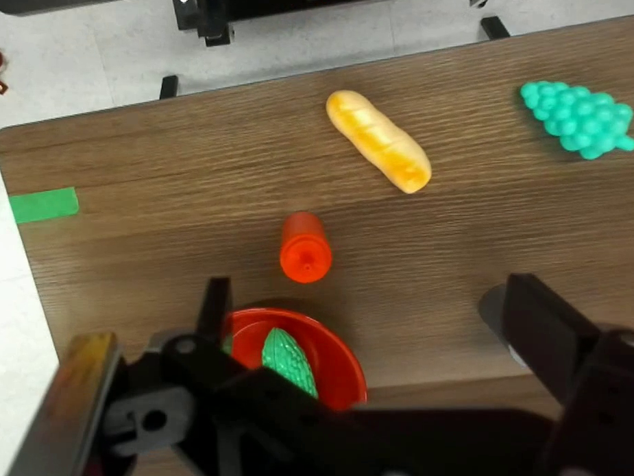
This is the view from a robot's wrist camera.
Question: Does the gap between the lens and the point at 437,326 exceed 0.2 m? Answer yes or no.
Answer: Yes.

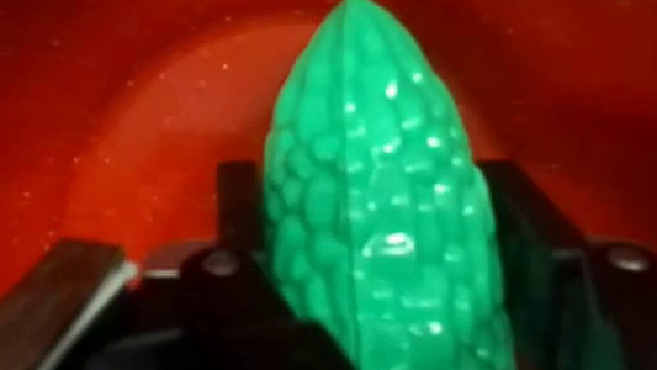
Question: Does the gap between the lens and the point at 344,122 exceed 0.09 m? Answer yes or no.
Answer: Yes.

